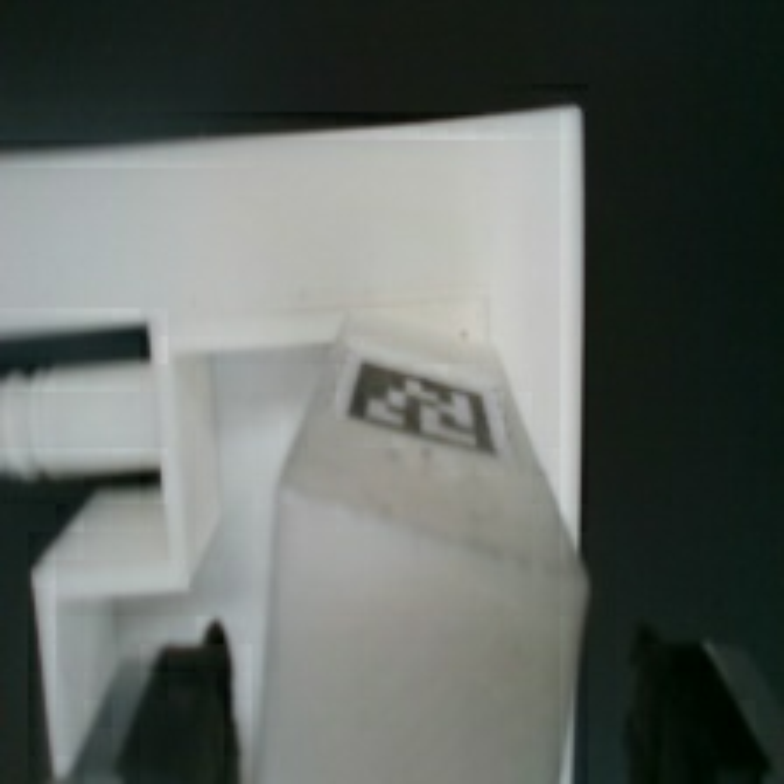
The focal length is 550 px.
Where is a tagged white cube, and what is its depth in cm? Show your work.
Position in the image: (428, 582)
Endpoints: (274, 551), (581, 571)
Apparent size = √((581 − 274)² + (571 − 551)²) = 308 px
Real size ≈ 3.2 cm
Depth = focal length × real size / apparent size = 550 × 3.2 / 308 = 5.7 cm
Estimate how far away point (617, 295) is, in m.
0.145
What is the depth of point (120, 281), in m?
0.114
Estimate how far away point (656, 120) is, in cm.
13.9
